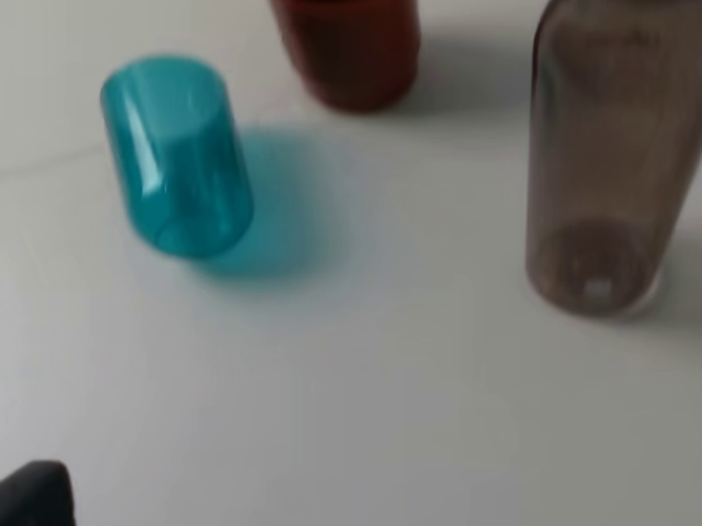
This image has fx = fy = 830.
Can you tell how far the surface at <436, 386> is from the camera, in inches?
Approximately 15.2 inches.
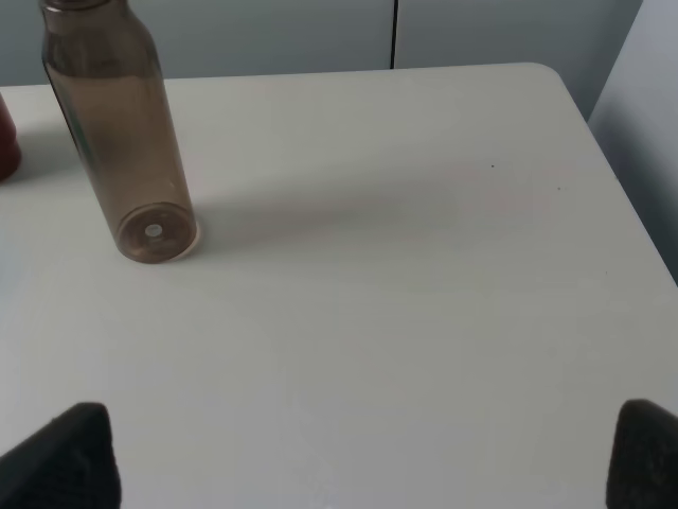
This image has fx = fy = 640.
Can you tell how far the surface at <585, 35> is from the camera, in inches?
Approximately 30.3 inches.
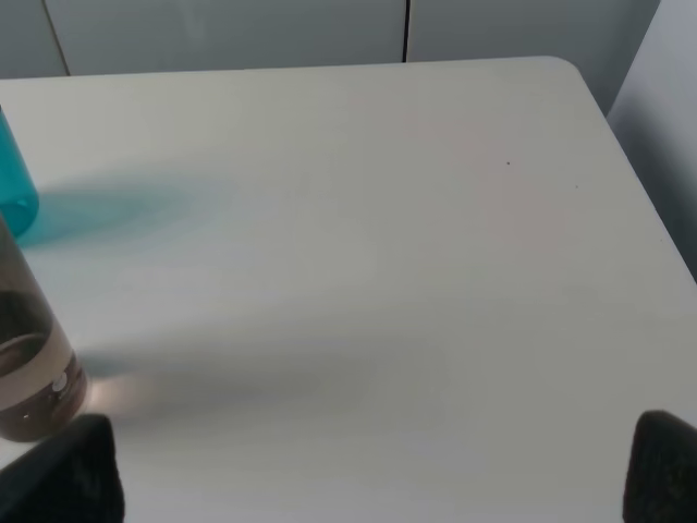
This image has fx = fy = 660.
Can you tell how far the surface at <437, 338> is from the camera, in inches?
Approximately 17.8 inches.
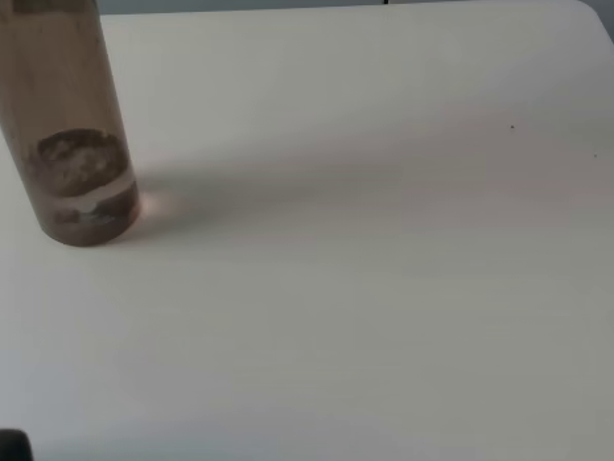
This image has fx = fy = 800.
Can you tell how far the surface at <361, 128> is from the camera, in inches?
Approximately 22.2 inches.
